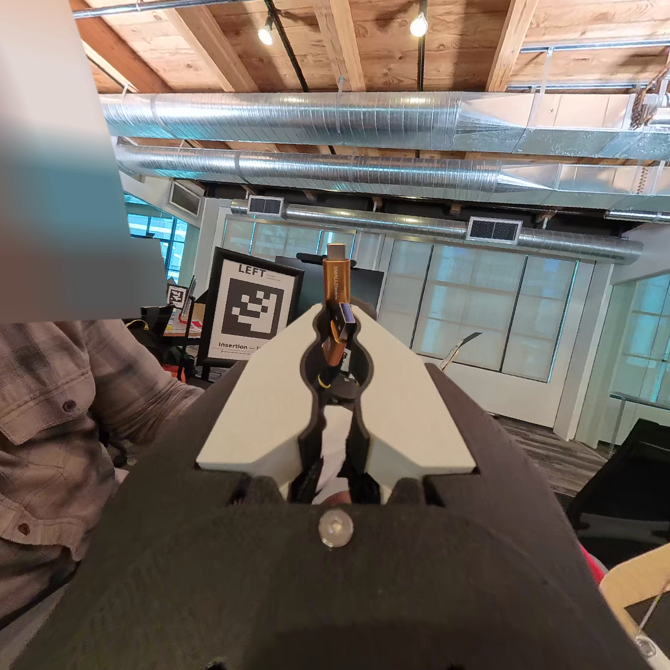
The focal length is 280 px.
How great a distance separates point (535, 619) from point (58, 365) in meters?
0.44

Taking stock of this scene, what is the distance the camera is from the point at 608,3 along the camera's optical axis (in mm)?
1831

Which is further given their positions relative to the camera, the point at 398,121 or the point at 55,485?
the point at 398,121

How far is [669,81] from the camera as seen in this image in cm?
198.9

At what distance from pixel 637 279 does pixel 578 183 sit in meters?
2.04

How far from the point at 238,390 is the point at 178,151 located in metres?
5.03

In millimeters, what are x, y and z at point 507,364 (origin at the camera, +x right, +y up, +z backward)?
(2930, -506, -4764)

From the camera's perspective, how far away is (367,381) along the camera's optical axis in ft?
0.28

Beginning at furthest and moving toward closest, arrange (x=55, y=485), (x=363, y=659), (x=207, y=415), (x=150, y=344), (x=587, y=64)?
(x=587, y=64) > (x=150, y=344) > (x=55, y=485) > (x=207, y=415) > (x=363, y=659)

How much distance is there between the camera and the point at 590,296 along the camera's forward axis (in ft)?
14.31

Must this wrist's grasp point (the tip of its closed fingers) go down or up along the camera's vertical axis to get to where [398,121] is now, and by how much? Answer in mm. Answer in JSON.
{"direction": "up", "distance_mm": 1812}

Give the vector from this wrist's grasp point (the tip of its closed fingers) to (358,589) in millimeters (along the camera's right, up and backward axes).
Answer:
(3, -54, 110)

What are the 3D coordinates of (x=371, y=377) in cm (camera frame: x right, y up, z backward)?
(1.2, -1.3, -8.8)

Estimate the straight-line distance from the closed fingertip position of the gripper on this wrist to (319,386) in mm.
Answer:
115

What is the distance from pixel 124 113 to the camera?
3136 millimetres

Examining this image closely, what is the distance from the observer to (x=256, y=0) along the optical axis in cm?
222.9

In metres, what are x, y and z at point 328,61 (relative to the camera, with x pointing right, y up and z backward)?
(-0.057, 2.569, -2.645)

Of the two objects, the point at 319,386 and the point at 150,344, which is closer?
the point at 319,386

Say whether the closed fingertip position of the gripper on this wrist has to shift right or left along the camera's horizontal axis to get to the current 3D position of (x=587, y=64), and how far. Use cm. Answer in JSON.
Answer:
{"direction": "right", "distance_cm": 198.7}

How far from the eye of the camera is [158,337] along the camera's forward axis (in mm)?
1595

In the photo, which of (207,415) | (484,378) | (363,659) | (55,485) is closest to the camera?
(363,659)

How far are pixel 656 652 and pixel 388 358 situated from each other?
0.30 meters

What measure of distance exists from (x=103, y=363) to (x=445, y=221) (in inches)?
187.04

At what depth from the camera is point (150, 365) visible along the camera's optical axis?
16.88 inches

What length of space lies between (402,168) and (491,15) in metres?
1.21

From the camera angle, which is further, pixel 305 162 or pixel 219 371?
pixel 305 162

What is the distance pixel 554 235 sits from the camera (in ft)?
12.78
